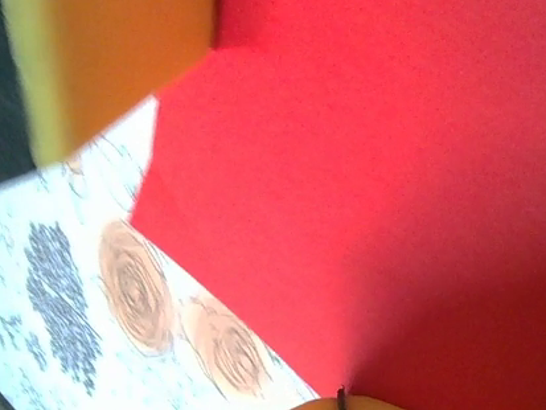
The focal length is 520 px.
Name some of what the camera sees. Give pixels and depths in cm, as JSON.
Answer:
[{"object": "red paper", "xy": [466, 146], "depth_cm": 6.6}]

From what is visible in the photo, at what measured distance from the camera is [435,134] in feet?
0.225

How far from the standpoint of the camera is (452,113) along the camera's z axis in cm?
6.6

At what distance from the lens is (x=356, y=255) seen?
3.28 inches

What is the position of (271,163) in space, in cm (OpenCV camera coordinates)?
(0.0, -0.7, 9.5)

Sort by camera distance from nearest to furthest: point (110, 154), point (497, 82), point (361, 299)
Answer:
point (497, 82)
point (361, 299)
point (110, 154)

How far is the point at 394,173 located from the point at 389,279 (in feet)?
0.055

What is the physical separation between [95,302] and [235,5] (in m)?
0.109

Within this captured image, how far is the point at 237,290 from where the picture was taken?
10.9cm

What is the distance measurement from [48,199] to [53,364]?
73mm

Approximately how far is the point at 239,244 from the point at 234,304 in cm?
1.4

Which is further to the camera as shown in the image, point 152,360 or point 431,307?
point 152,360

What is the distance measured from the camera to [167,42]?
88 millimetres

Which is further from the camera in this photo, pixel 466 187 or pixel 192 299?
pixel 192 299

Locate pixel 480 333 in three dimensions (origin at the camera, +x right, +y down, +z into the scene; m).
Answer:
(0.029, 0.018, 0.069)

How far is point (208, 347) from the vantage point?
123 millimetres

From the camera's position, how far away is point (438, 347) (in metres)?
0.075

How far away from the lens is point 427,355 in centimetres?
7.6
